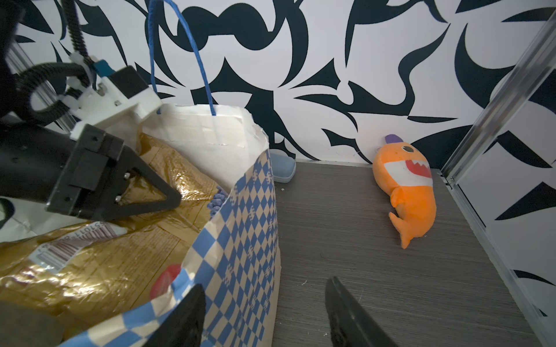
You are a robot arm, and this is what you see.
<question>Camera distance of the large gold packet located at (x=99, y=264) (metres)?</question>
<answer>0.178m</answer>
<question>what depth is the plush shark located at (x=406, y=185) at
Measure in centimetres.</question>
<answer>39.4cm</answer>
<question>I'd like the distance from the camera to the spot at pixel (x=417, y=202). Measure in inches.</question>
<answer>14.8in</answer>
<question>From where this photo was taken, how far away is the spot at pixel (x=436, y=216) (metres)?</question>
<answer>0.417m</answer>
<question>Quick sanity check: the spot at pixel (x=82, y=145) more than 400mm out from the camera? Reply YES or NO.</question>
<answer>NO</answer>
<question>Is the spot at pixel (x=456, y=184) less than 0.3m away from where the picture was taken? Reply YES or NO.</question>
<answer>NO</answer>
